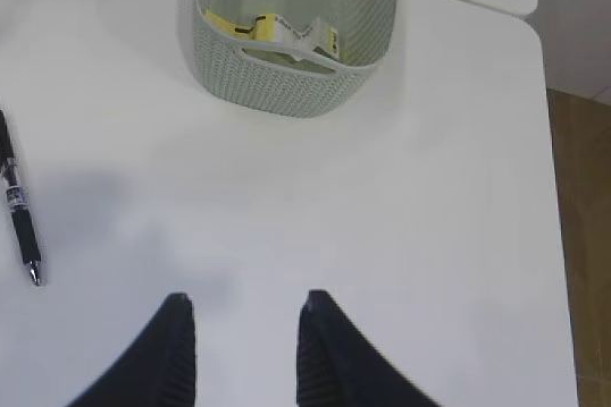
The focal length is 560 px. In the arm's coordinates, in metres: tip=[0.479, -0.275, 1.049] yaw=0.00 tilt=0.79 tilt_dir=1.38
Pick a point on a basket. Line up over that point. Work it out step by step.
Basket: at (294, 77)
Going straight down, the gripper lands at: (161, 368)
Gap right in the image ~ 0.084 m
Gap up in the image ~ 0.199 m
Image right, in the arm's axes = (cos(yaw), sin(yaw)) = (cos(0.00), sin(0.00)) = (1.000, 0.000)
Image up, in the arm's axes = (-sin(yaw), cos(yaw)) = (0.000, 1.000)
Move = gap right * image right + gap up * image up = 0.084 * (1.000, 0.000) + 0.199 * (0.000, 1.000) = (0.084, 0.199) m
Target = tip + move = (0.479, -0.275) + (0.084, 0.199) = (0.563, -0.076) m
Length of the move = sqrt(0.084**2 + 0.199**2) = 0.216 m
Lined up before moving (within 0.02 m)? 0.216 >= 0.02, so no
